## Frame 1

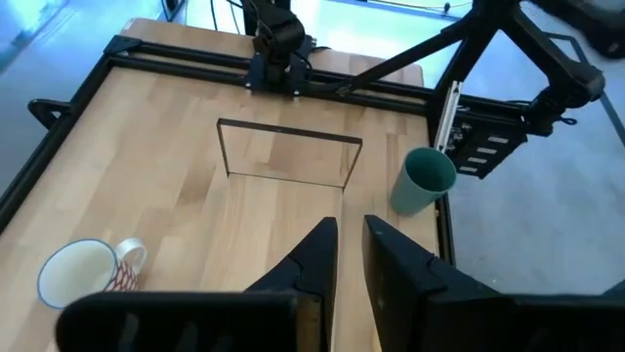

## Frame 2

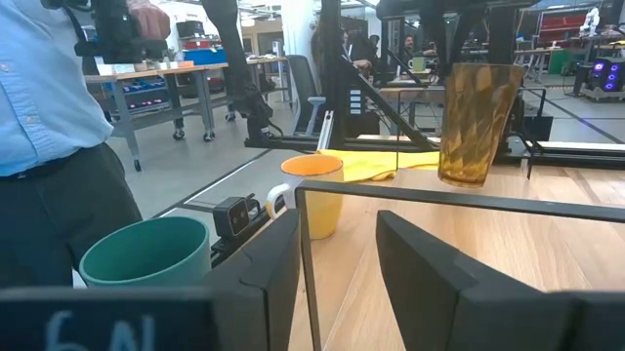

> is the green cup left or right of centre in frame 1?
right
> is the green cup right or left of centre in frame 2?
left
